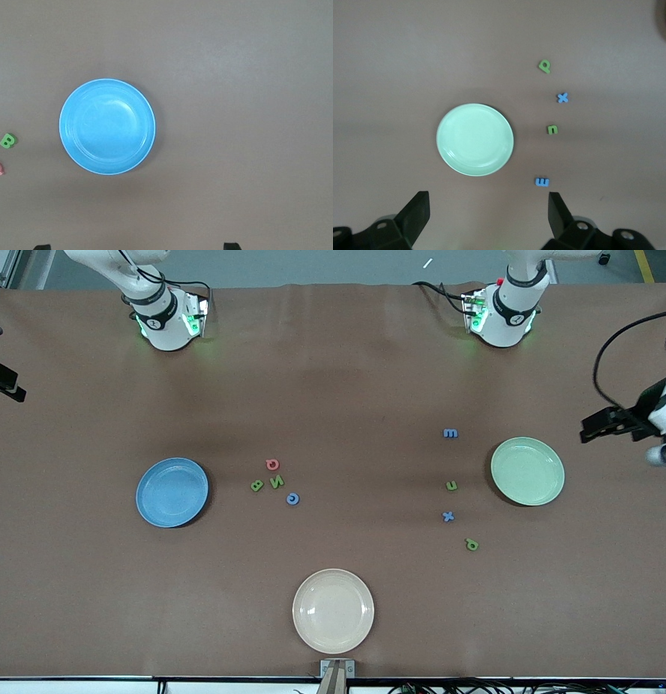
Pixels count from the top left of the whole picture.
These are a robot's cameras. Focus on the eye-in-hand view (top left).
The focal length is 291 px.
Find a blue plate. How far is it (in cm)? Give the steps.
Position in the image: (106, 127)
Opposite edges: (58, 127), (155, 127)
Size in pixels = 155 - 58 = 97 px
True size ≈ 19.8 cm
Depth = focal length * true size / size in pixels = 291 * 19.8 / 97 = 59.4 cm
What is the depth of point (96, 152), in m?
0.62
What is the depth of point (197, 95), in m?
0.60
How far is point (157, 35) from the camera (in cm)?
58.7
